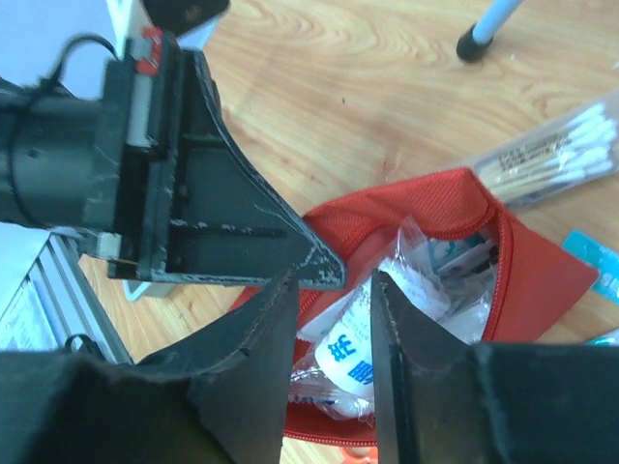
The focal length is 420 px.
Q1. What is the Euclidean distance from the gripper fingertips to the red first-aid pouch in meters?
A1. 0.096 metres

